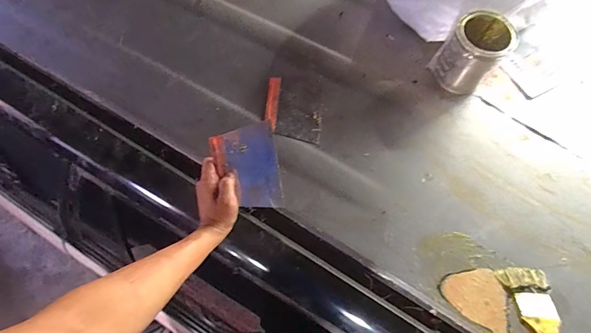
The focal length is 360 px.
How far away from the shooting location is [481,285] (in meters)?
0.557

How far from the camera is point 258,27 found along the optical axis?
0.732 meters

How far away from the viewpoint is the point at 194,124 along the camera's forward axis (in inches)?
26.83

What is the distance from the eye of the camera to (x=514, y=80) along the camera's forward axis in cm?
68.1

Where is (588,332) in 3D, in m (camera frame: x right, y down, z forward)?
(0.440, 0.248, 0.533)

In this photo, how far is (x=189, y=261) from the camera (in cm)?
49.1

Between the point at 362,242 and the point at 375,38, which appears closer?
the point at 362,242

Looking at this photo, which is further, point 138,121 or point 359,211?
point 138,121

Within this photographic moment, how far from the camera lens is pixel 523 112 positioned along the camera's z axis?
0.665m

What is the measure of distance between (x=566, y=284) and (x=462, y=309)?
169mm

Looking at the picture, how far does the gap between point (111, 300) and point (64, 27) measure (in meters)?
0.688

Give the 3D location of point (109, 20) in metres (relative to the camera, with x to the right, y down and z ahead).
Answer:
(-0.408, -0.321, 0.782)

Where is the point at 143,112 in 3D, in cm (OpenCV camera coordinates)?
(-29.6, -10.5, 69.5)

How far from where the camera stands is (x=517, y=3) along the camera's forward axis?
631 millimetres

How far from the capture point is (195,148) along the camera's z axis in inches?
26.41

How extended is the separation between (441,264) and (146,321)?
0.434 m

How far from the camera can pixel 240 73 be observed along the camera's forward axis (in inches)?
27.81

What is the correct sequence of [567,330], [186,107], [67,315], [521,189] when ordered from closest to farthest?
1. [67,315]
2. [567,330]
3. [521,189]
4. [186,107]

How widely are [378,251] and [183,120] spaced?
1.407 feet

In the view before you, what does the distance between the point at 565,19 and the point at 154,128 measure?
854mm

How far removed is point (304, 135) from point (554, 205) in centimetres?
44.0

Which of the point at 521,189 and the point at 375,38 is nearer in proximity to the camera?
the point at 521,189

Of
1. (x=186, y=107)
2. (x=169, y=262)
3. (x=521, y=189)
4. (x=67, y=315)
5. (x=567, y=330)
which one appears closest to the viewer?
(x=67, y=315)
